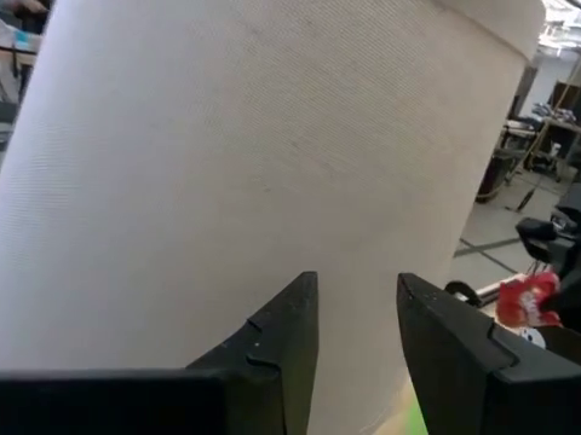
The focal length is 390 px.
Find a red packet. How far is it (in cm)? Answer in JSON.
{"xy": [523, 294], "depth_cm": 41.8}
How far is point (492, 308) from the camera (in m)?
0.824
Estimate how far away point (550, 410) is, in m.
0.046
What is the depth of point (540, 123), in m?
5.024
